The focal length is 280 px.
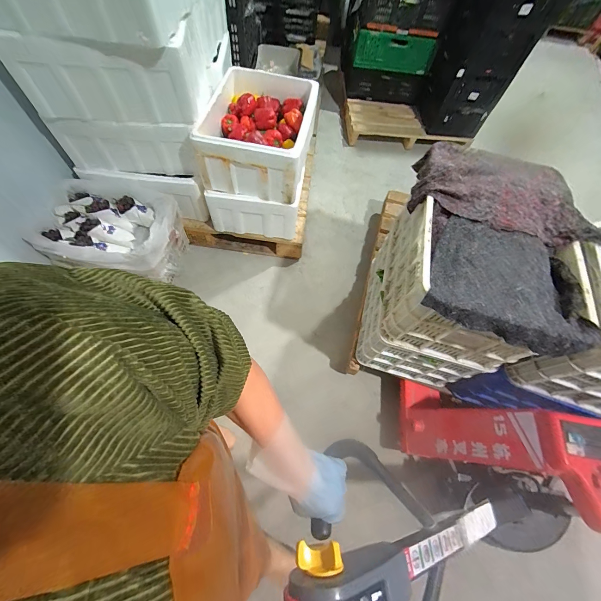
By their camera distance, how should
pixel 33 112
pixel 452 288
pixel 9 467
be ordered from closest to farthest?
pixel 9 467 → pixel 452 288 → pixel 33 112

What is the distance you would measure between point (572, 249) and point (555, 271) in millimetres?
69

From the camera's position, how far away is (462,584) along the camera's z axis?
117.3cm

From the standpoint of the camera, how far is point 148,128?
115.4cm

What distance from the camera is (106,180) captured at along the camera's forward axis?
4.344 ft

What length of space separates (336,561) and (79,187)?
1.704 metres

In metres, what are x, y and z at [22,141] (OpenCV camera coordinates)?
(-1.145, -0.657, 1.136)

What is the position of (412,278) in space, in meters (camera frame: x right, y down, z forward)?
(0.324, -0.063, 0.795)

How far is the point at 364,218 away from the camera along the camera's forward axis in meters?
1.937

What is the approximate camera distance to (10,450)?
113mm

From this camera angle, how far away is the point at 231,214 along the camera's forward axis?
143.3 cm

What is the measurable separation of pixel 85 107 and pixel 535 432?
6.283 ft

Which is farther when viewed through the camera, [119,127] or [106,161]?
[106,161]

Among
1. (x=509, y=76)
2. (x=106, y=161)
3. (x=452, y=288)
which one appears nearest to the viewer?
(x=452, y=288)

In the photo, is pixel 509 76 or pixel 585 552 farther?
pixel 509 76

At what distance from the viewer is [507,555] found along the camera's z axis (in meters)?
1.164

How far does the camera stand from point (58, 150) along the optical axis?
122.6 centimetres

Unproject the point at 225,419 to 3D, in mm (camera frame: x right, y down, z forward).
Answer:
(-333, 530, 1227)

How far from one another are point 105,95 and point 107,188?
0.431 metres

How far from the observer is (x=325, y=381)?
1.357m

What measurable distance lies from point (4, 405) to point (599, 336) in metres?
0.964

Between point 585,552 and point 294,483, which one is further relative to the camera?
point 585,552

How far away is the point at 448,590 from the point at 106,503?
67.17 inches
